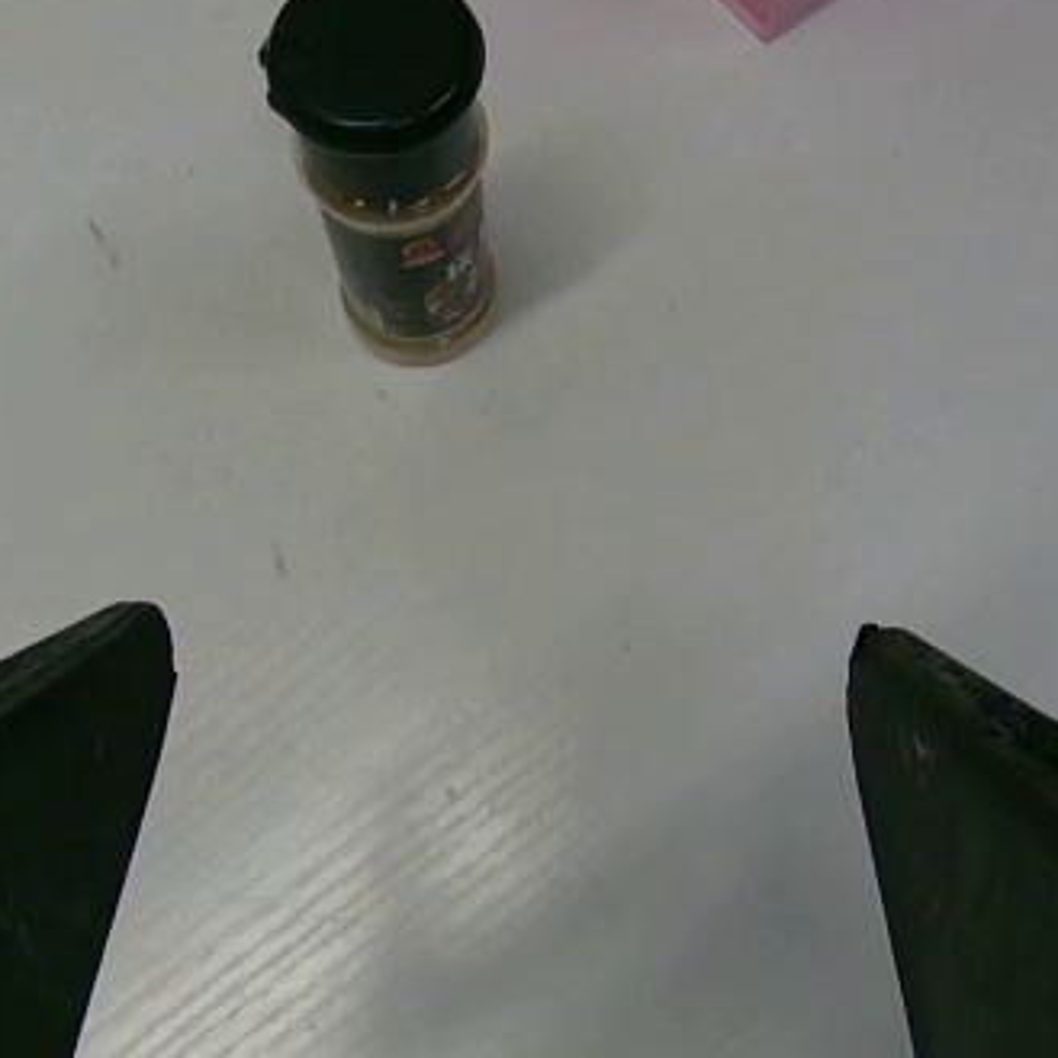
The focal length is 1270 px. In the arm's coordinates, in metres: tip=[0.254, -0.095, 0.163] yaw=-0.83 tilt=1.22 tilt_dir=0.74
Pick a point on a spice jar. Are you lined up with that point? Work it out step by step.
Spice jar: at (377, 56)
Going straight down, the gripper lands at: (529, 793)
Error right in the image ≈ -0.027 m
Error up in the image ≈ 0.119 m
Image right, in the arm's axes = (cos(yaw), sin(yaw)) = (cos(-0.83), sin(-0.83)) = (0.675, -0.738)
Image up, in the arm's axes = (-sin(yaw), cos(yaw)) = (0.738, 0.675)
Move = error right × image right + error up × image up = -0.027 × (0.675, -0.738) + 0.119 × (0.738, 0.675) = (0.070, 0.100) m
Goal = tip + move = (0.254, -0.095) + (0.070, 0.100) = (0.324, 0.005) m
Length of the move = √(0.070² + 0.100²) = 0.122 m
Lined up (within 0.02 m)? 0.122 ≥ 0.02, so no
